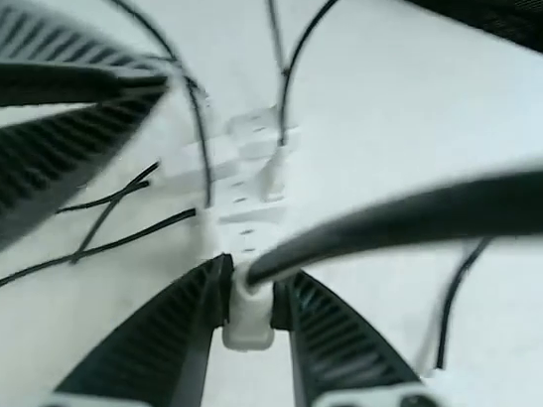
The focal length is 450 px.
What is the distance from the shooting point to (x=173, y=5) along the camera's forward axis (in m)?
0.414

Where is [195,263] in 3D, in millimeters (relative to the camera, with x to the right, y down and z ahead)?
(-45, 36, 267)

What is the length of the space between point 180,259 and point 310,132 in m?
0.130

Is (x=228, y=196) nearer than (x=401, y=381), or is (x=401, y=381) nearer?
(x=401, y=381)

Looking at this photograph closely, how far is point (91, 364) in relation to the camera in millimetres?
85

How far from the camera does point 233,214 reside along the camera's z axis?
0.914ft

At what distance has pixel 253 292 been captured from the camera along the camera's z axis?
4.59 inches

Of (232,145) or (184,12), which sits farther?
(184,12)

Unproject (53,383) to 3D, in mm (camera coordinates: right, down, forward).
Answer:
(-111, 91, 227)

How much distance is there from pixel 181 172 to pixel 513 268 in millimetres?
209

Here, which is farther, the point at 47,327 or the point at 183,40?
the point at 183,40

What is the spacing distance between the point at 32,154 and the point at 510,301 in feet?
0.856

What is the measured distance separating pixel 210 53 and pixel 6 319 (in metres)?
0.248

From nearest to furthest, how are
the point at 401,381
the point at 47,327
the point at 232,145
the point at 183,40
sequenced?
1. the point at 401,381
2. the point at 47,327
3. the point at 232,145
4. the point at 183,40

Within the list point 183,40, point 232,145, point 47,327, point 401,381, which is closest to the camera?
point 401,381

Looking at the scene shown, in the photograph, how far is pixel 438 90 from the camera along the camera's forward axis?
35.1 cm

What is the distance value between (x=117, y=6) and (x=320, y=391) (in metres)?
0.423

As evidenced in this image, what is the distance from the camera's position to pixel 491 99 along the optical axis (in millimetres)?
348

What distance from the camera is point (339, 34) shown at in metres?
0.385

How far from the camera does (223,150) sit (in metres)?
0.300

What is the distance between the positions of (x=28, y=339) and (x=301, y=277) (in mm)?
188

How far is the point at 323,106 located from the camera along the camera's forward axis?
1.107 ft

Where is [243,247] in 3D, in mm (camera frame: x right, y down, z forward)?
(-17, 26, 268)
